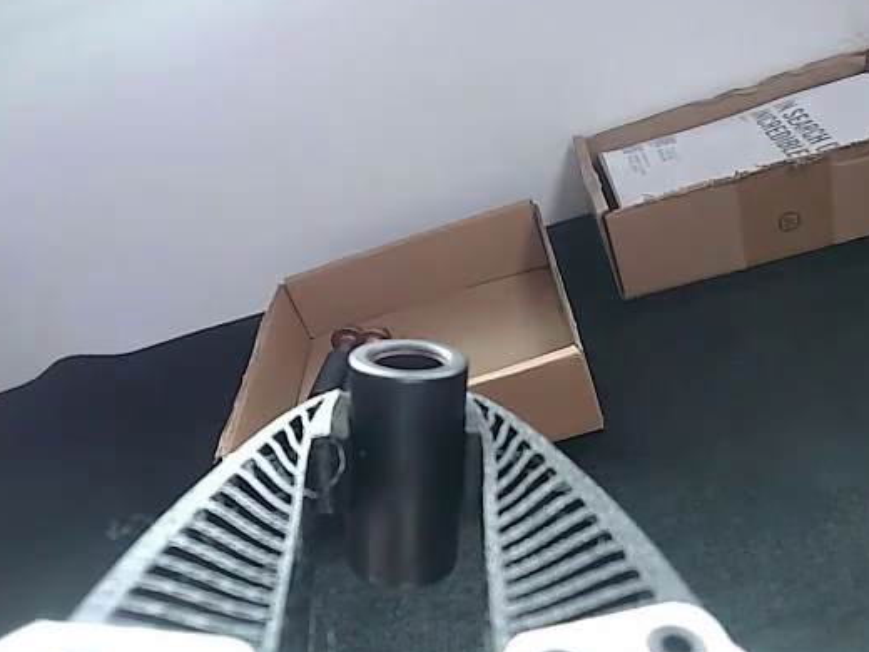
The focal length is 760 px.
The black cylindrical sleeve has a width of 19 mm.
The true length of the black cylindrical sleeve, not its pixel size, is 40 mm.
